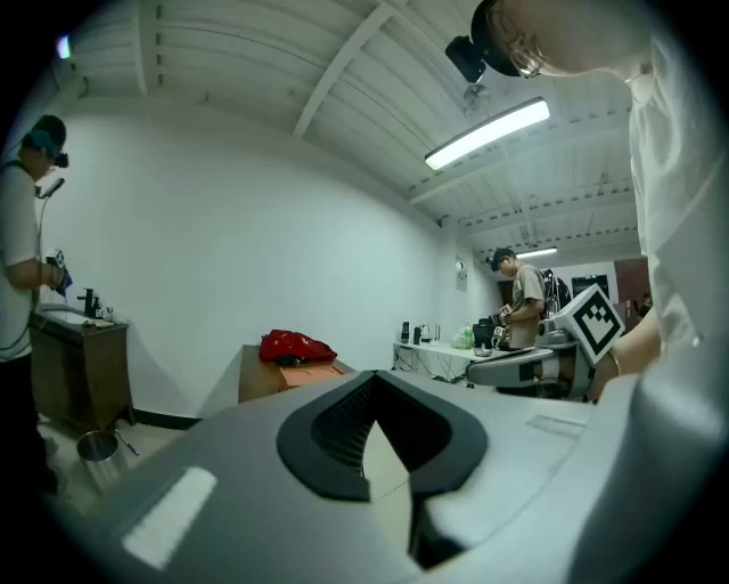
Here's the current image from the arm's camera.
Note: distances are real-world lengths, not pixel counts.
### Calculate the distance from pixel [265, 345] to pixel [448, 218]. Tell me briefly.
I get 3.24 m.

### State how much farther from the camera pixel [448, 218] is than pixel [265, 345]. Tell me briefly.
Around 1.87 m, I think.

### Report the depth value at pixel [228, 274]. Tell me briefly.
Maybe 1.00 m.

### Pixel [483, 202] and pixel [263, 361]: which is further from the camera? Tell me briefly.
Pixel [483, 202] is farther.

